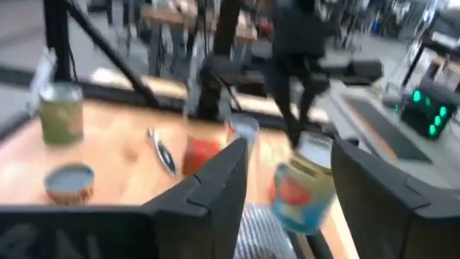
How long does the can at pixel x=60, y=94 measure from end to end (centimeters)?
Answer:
11.5
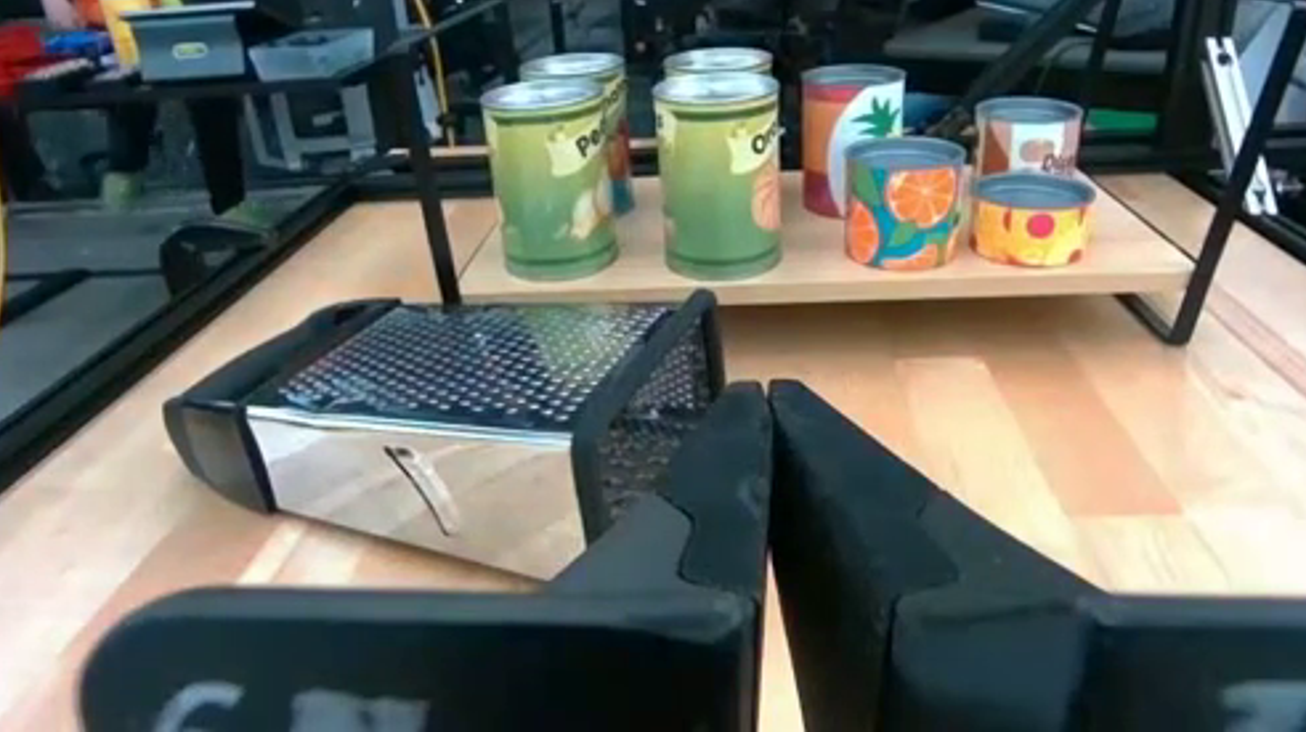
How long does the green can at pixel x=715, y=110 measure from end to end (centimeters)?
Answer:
10.5
